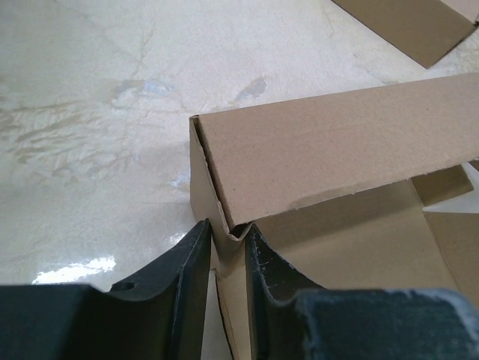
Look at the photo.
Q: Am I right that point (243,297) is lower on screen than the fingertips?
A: yes
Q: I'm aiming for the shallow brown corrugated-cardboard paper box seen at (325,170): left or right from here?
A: right
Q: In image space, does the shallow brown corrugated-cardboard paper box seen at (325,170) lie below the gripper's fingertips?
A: no
